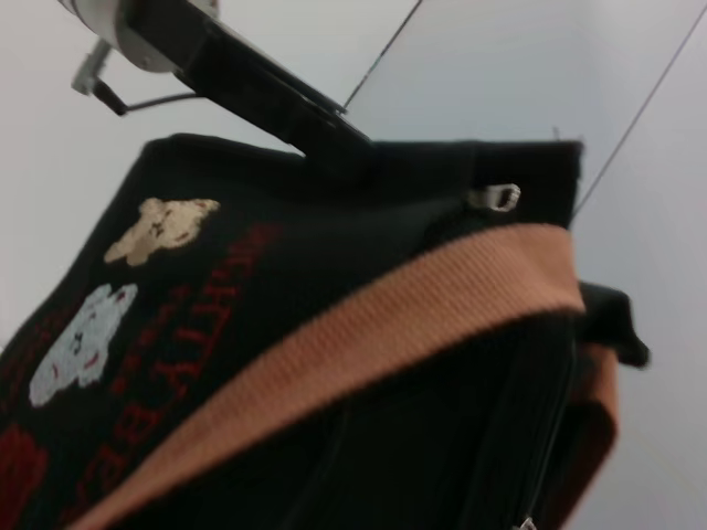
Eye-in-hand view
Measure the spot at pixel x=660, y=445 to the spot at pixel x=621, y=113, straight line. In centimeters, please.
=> 35.0 centimeters
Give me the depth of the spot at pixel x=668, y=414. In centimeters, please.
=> 55.4 centimeters
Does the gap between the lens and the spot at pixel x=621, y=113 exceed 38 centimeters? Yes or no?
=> yes
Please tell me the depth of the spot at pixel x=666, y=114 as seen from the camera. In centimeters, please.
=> 68.8 centimeters
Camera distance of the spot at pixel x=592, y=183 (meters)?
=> 0.687 meters
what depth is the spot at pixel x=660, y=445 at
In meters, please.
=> 0.547 meters
